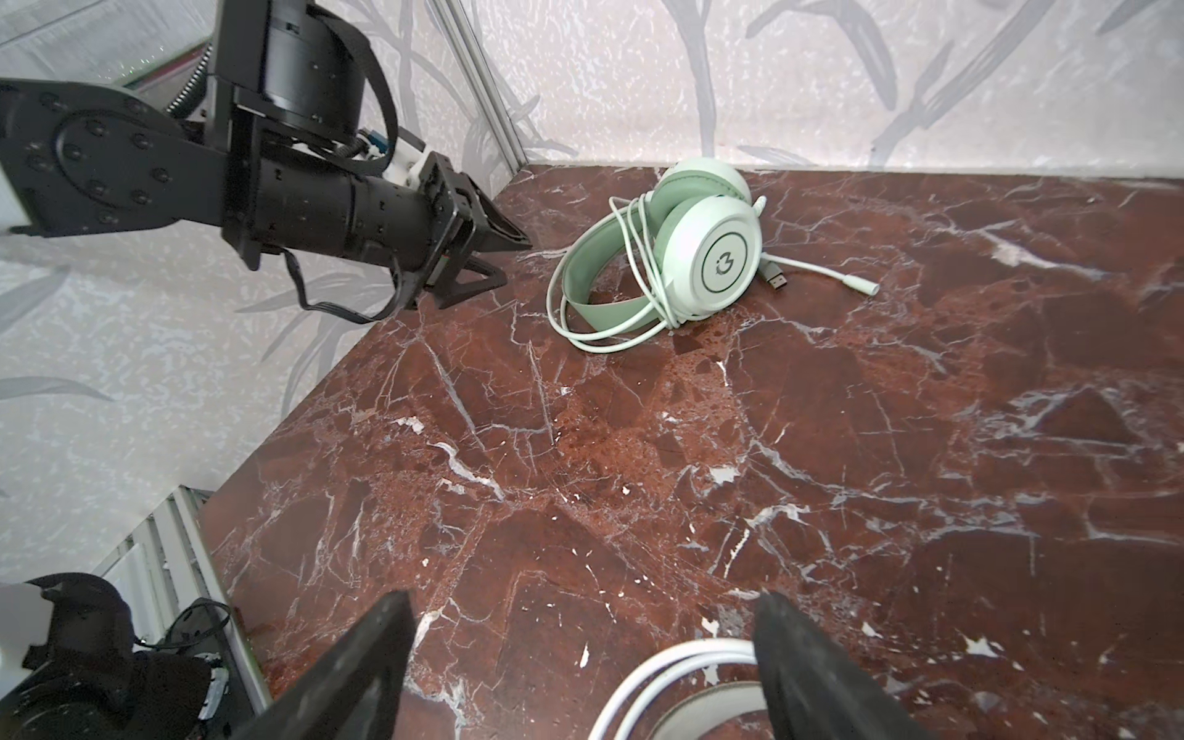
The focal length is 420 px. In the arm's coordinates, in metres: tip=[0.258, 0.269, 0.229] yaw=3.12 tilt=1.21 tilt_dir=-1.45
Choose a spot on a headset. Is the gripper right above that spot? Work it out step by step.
Headset: at (700, 258)
Going straight down, the gripper lands at: (695, 696)
Gap right in the picture ≈ 0.065 m
Gap up in the picture ≈ 0.278 m
Picture right, in the arm's axes = (cos(yaw), sin(yaw)) = (cos(3.12), sin(3.12)) = (-1.000, 0.022)
Picture up, in the arm's axes = (-sin(yaw), cos(yaw)) = (-0.022, -1.000)
Move = gap right · picture right + gap up · picture up = 0.065 · (-1.000, 0.022) + 0.278 · (-0.022, -1.000) = (-0.071, -0.277) m
Target = tip + move = (0.258, 0.269) + (-0.071, -0.277) = (0.187, -0.008) m
Length of the move = √((-0.071)² + (-0.277)²) = 0.286 m
Lined up (within 0.02 m)? 0.286 ≥ 0.02, so no
